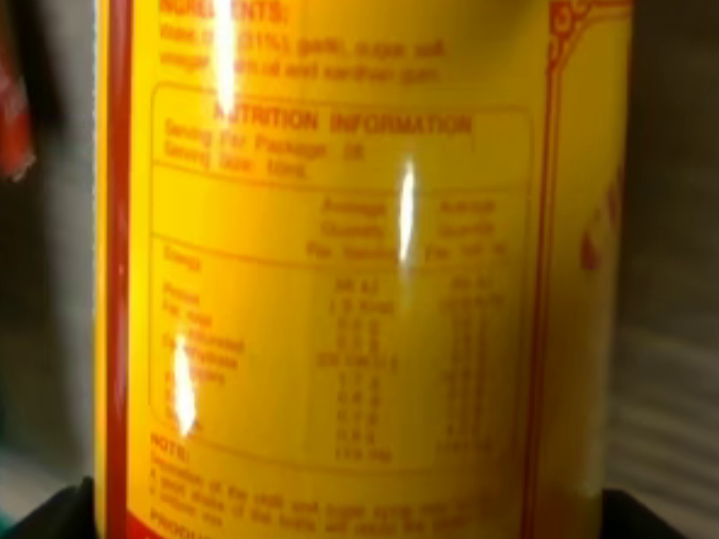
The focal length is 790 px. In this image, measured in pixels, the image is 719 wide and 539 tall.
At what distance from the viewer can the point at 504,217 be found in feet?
0.21

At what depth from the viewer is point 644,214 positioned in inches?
3.73

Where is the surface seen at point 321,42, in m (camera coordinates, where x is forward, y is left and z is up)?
(0.062, 0.003, 0.018)

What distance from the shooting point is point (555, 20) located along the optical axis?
65mm

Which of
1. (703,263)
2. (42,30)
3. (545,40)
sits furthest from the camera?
(42,30)

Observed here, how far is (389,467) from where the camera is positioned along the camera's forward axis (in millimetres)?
68

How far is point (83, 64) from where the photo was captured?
0.12 metres

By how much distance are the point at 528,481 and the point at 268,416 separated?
0.02 metres

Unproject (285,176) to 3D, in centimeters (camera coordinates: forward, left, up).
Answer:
(6.4, 0.6, 0.8)

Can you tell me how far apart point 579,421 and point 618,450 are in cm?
4.2

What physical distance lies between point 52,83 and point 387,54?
0.08m

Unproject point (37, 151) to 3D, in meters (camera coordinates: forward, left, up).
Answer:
(0.133, 0.055, 0.020)

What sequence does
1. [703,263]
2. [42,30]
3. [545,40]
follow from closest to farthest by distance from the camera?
[545,40] < [703,263] < [42,30]

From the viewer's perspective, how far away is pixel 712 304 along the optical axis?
0.10m

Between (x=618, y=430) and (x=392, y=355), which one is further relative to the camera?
(x=618, y=430)

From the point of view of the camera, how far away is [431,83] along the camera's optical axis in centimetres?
6.2

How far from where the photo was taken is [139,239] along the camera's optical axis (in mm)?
71

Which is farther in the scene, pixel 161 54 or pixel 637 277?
pixel 637 277

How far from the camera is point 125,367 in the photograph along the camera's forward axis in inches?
2.95

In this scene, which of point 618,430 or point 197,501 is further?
point 618,430
